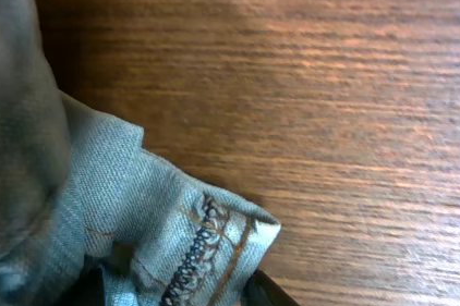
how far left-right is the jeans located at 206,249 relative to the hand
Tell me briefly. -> It's 0.7 cm right.
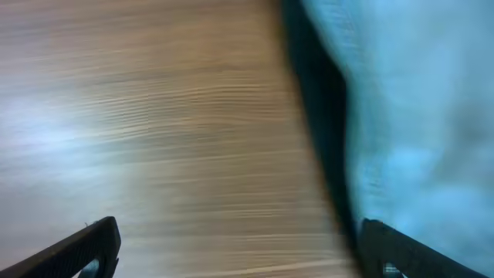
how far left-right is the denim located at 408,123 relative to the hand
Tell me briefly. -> It's 13.8 cm right.
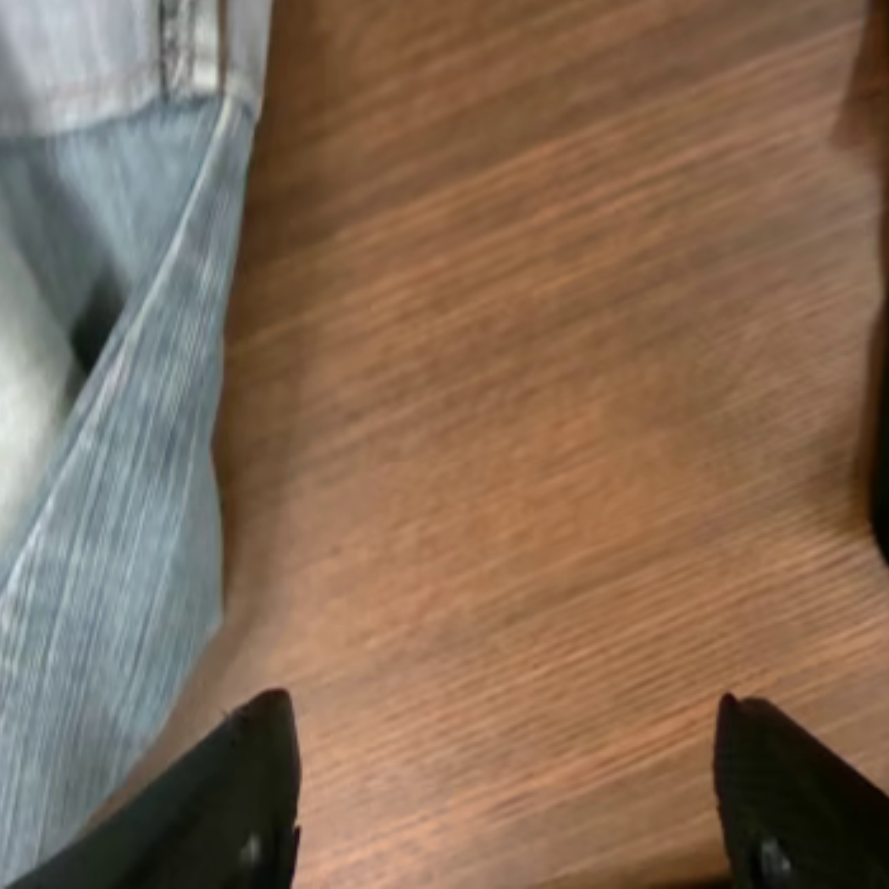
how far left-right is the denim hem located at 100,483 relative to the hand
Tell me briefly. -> It's 8.7 cm left.
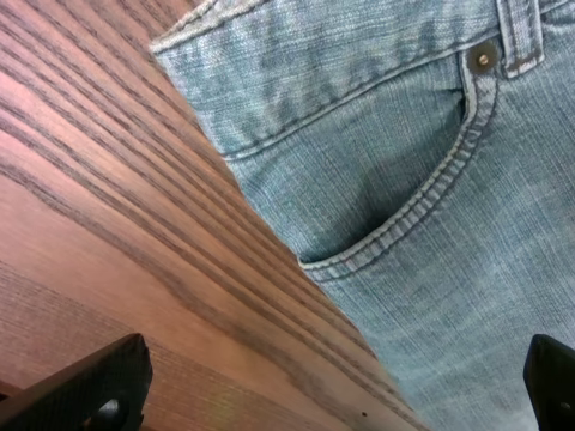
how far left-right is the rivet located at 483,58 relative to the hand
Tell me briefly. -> It's 5.1 cm right.
